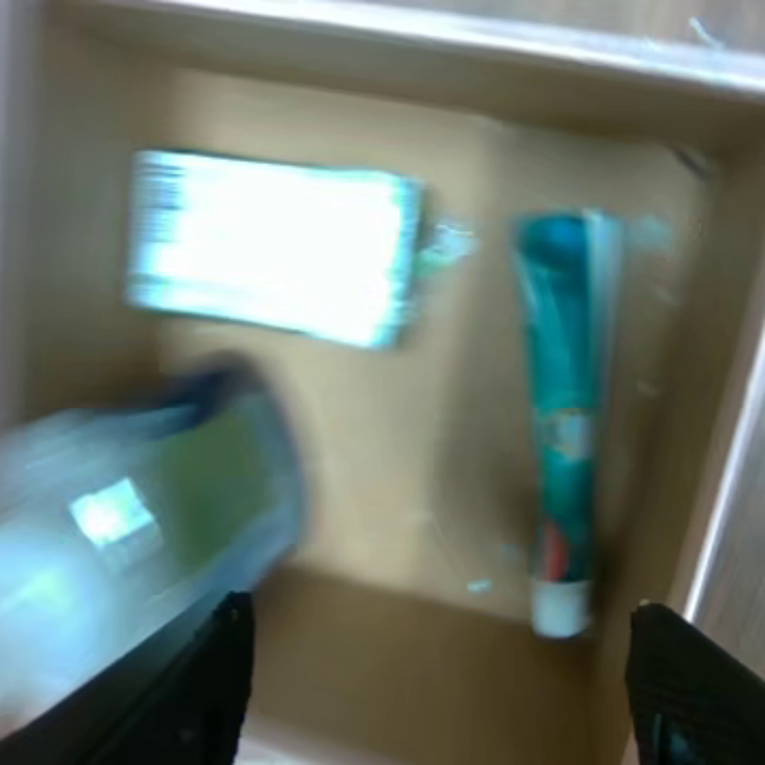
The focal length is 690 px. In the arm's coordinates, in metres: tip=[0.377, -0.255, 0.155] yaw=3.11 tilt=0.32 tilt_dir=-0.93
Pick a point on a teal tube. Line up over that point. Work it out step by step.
Teal tube: pixel (564, 404)
Going straight down, the gripper lands at: (523, 390)
Gap right in the image ≈ 0.014 m
Gap up in the image ≈ -0.002 m
Image right, in the arm's axes = (cos(yaw), sin(yaw)) = (cos(3.11), sin(3.11)) = (-1.000, 0.032)
Image up, in the arm's axes = (-sin(yaw), cos(yaw)) = (-0.032, -1.000)
Move = gap right · image right + gap up · image up = 0.014 · (-1.000, 0.032) + (-0.002) · (-0.032, -1.000) = (-0.014, 0.002) m
Goal = tip + move = (0.377, -0.255) + (-0.014, 0.002) = (0.363, -0.253) m
Distance to move = √((-0.014)² + 0.002²) = 0.014 m
Lined up before the move (within 0.02 m)? 0.014 < 0.02, so yes
